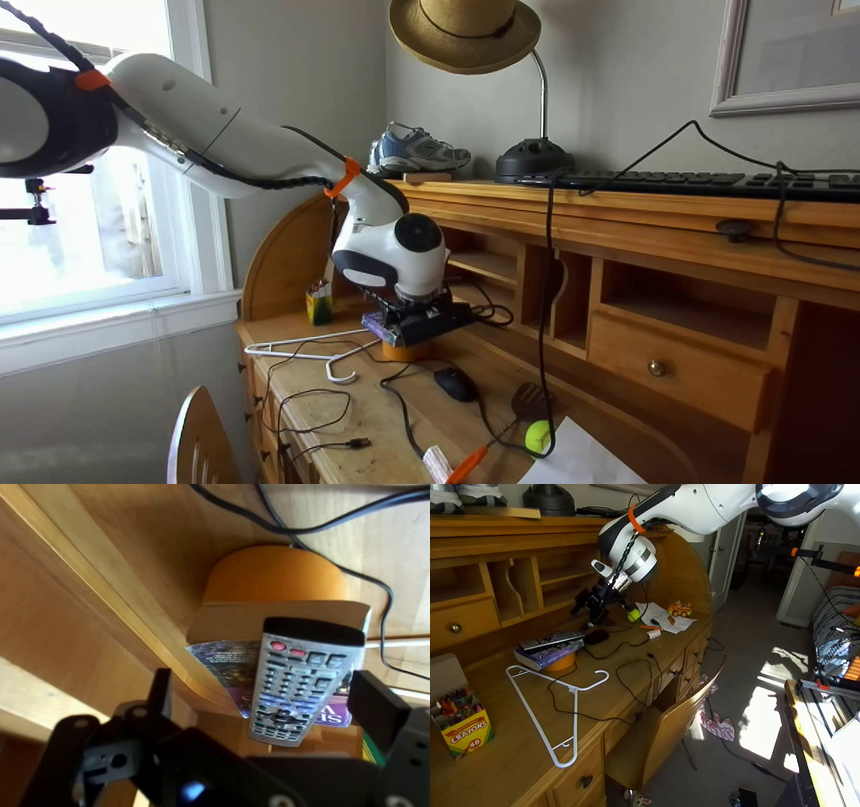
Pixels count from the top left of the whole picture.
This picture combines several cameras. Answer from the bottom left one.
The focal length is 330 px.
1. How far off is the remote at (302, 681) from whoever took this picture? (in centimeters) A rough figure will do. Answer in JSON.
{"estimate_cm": 21}
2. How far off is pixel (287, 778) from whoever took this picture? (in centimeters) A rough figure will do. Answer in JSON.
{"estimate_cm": 9}
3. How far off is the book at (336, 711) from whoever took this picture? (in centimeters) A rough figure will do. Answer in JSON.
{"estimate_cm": 29}
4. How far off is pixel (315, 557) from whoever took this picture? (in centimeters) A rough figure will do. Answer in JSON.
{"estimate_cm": 23}
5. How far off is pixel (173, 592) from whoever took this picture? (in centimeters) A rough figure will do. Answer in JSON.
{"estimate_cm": 32}
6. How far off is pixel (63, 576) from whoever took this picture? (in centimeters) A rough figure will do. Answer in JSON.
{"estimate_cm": 30}
